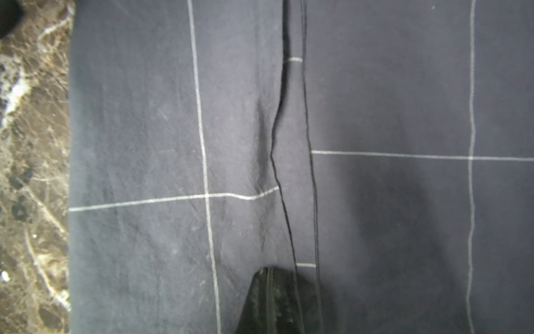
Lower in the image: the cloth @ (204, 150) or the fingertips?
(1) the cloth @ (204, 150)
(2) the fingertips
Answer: 2
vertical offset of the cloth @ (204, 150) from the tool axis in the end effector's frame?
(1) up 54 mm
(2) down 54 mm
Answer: 1
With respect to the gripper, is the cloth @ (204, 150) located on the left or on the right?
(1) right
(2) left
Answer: 2
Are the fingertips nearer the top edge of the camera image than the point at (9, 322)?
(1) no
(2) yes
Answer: 2
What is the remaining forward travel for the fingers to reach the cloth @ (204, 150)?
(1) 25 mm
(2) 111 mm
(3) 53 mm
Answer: 1
